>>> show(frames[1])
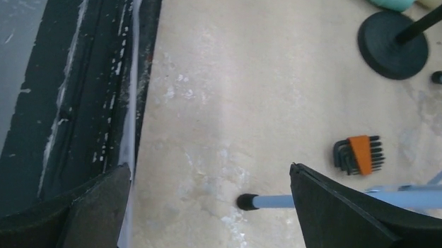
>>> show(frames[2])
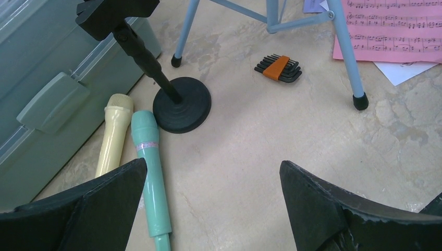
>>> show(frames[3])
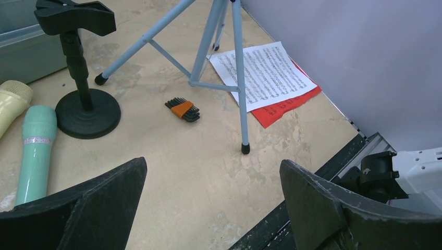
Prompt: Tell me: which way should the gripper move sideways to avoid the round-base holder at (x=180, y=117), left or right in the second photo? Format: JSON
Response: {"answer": "right"}

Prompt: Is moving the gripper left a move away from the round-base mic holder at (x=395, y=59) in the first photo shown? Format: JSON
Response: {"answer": true}

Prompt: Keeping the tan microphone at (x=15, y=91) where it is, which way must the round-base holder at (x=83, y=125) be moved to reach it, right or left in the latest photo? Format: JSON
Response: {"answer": "left"}

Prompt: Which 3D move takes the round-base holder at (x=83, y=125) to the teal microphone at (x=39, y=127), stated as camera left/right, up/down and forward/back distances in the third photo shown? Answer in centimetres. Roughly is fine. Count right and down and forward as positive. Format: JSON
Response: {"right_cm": -4, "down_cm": 1, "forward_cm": -5}

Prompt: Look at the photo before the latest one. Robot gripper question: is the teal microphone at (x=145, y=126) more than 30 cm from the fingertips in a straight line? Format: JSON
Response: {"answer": false}

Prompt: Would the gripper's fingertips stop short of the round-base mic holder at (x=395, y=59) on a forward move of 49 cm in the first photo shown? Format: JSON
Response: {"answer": false}

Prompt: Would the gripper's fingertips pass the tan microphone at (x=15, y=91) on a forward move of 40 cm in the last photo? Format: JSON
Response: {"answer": true}

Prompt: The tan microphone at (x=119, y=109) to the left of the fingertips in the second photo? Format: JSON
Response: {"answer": true}

